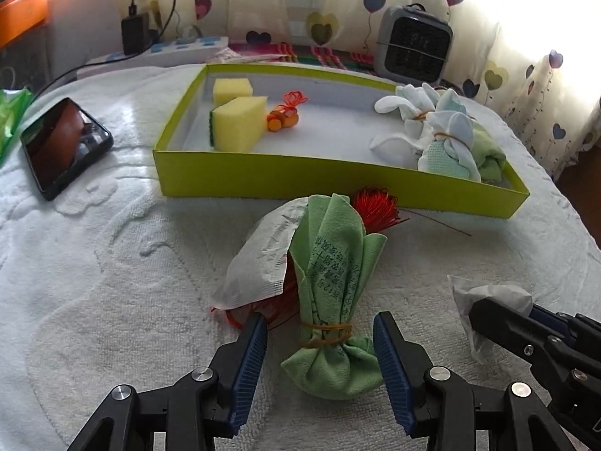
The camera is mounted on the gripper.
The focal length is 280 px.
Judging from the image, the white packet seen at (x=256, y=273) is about 5.7 cm long.
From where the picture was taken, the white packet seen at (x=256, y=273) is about 10.6 cm away.
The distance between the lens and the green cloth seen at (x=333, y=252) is 11.7 cm.
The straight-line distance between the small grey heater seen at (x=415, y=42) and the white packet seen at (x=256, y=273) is 41.8 cm.
